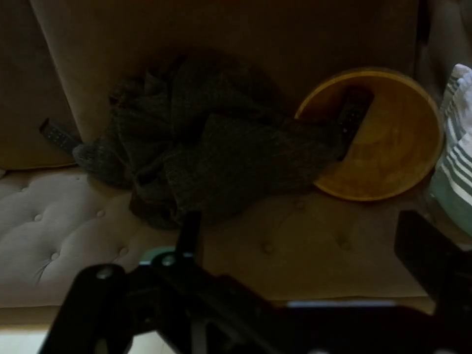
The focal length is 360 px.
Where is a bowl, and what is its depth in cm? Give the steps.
Location: (396, 142)
Opposite edges: (354, 69), (389, 197)
Apparent span = √((389 - 354)² + (197 - 69)²) = 133 px
Physical span ≈ 26.2 cm
Distance = focal length · physical span / apparent span = 360 · 26.2 / 133 = 70.9 cm
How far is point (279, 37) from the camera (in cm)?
72.7
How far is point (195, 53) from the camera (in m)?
0.747
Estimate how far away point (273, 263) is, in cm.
65.3
